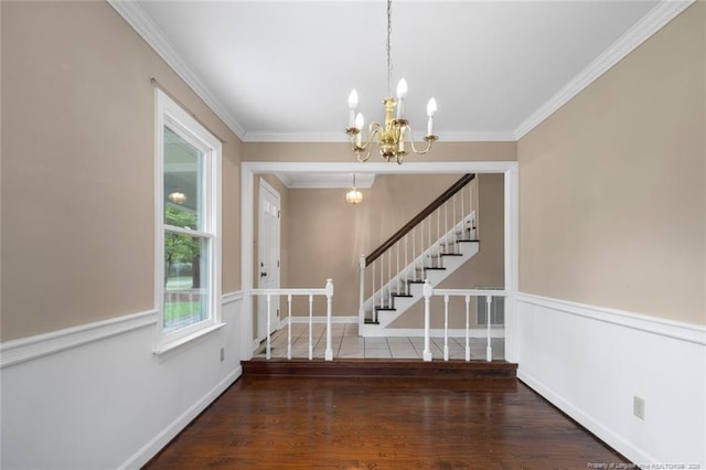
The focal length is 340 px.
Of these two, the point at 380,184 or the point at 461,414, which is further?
the point at 380,184

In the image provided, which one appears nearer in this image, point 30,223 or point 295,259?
point 30,223

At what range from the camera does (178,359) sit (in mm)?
2348

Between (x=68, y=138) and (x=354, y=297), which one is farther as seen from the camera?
(x=354, y=297)

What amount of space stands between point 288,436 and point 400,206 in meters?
4.15

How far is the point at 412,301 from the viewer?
483 centimetres

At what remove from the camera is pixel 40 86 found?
1.35 meters

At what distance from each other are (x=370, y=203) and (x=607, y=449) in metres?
4.35

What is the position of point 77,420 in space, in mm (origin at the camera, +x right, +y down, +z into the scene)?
(-1229, 830, 1522)

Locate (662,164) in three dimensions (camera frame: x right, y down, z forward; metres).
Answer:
(1.68, -0.38, 1.85)

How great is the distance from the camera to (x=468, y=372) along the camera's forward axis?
3512mm

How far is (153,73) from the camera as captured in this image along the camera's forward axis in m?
2.10

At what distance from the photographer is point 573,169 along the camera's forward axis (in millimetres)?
2627

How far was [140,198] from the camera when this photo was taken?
6.40 ft

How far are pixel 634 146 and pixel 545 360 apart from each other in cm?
189

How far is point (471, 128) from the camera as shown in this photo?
3539 millimetres

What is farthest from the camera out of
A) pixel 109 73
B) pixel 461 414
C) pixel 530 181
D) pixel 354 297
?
pixel 354 297

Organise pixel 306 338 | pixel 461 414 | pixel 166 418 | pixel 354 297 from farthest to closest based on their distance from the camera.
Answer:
pixel 354 297
pixel 306 338
pixel 461 414
pixel 166 418

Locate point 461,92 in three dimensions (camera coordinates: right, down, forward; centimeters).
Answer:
(87, -114, 273)

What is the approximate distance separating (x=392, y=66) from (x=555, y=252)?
1999 mm

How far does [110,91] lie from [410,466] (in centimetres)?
264

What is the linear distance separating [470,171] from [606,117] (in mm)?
1494

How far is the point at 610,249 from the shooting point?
7.27 feet
